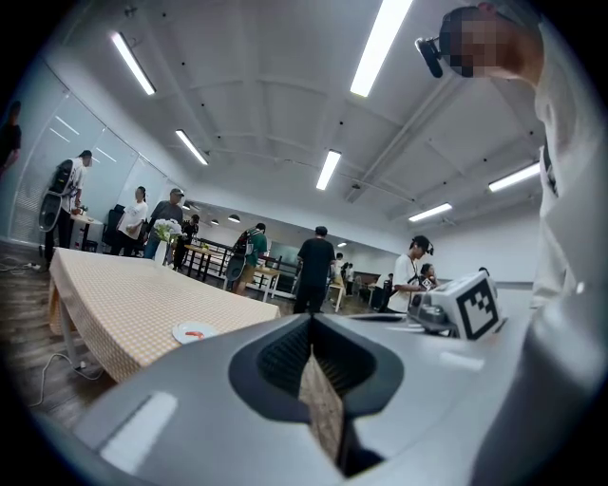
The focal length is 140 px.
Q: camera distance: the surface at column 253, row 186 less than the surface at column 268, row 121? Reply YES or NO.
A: NO.
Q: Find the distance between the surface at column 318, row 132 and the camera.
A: Approximately 8.2 feet.
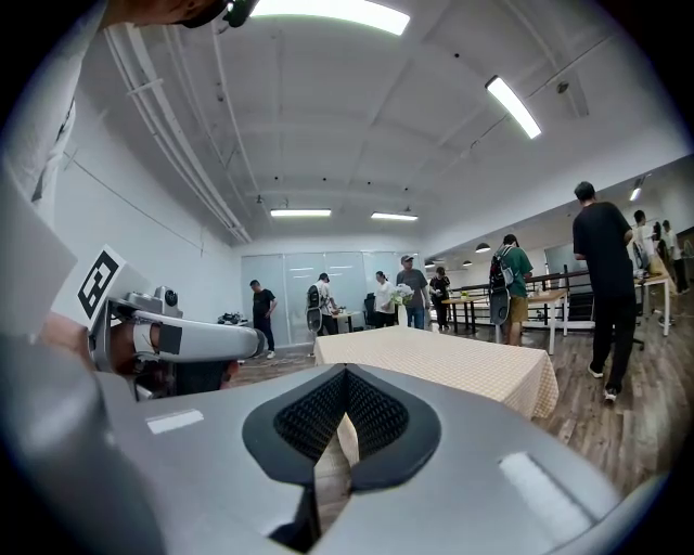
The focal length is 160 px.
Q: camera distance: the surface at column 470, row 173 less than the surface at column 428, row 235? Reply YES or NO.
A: YES.
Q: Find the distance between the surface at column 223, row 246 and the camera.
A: Approximately 10.3 feet.
